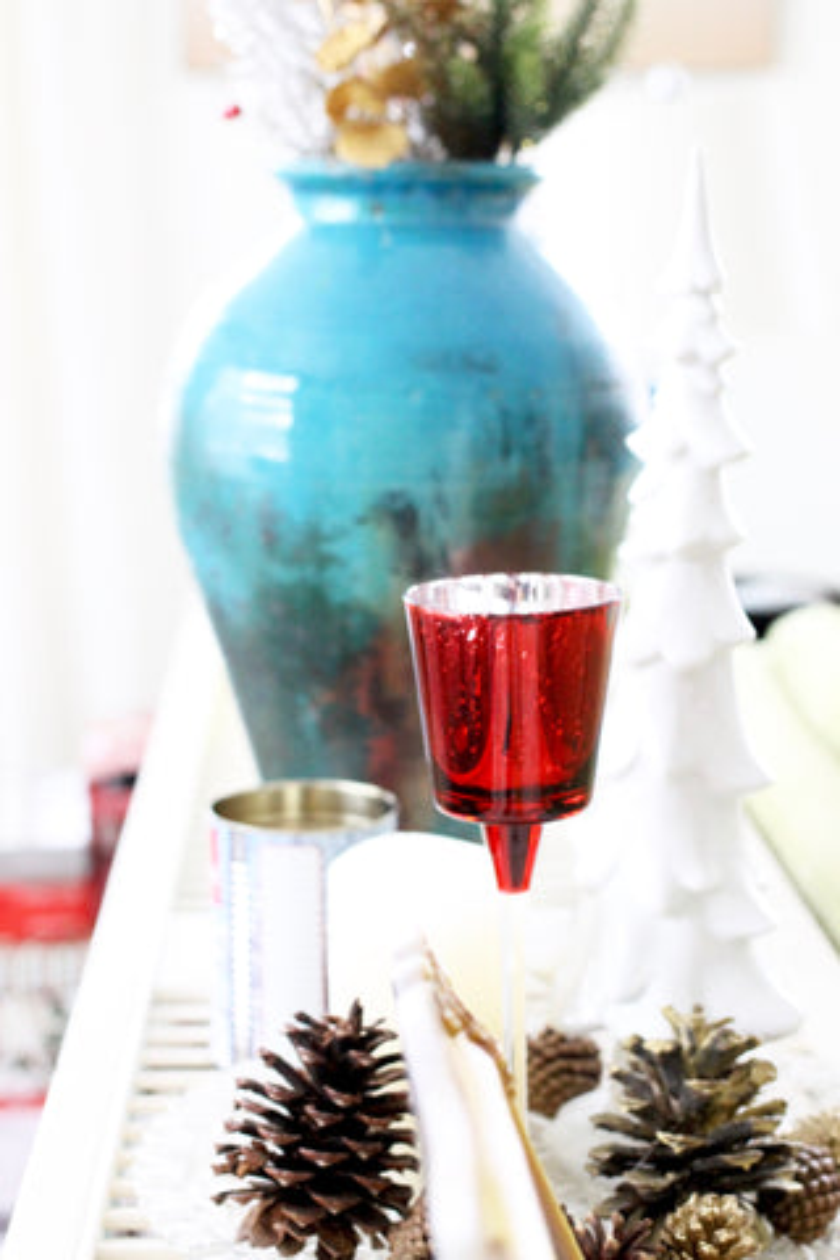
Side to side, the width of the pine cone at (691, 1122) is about 3 inches.
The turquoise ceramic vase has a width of 8 inches.
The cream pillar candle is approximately 3 inches in width.
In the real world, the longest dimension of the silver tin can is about 4 inches.
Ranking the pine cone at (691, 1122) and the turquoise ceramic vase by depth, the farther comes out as the turquoise ceramic vase.
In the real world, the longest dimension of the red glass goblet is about 7 inches.
